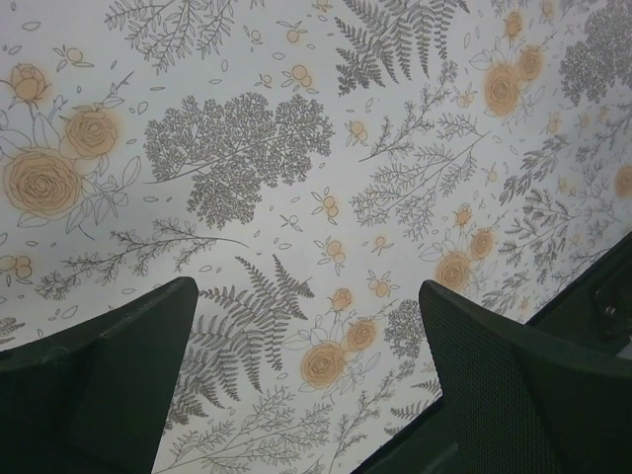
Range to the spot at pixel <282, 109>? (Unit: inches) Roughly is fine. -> 11 inches.
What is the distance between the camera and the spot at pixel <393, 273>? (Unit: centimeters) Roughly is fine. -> 33 centimeters.
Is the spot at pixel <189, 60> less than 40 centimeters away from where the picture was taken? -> Yes.
